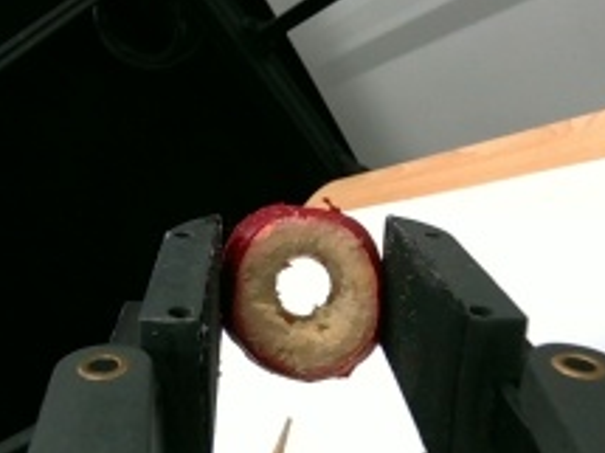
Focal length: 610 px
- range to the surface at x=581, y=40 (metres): 1.5
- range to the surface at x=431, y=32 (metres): 1.7
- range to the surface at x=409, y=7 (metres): 1.6
